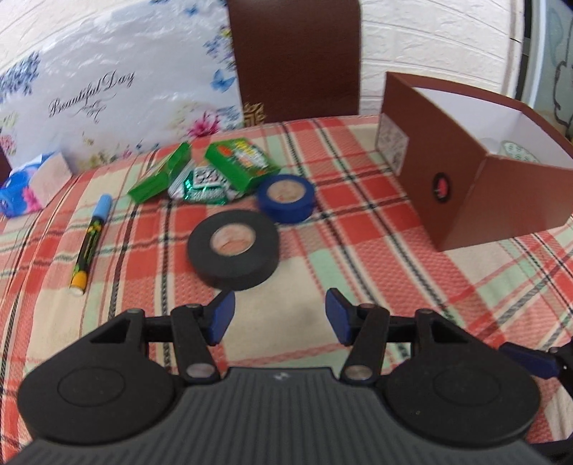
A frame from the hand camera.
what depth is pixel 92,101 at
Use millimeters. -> 313
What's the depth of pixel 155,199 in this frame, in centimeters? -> 28.4
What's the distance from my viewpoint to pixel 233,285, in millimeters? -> 195
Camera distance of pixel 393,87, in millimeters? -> 244
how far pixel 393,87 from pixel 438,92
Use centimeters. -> 8.5
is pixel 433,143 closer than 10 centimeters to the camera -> no
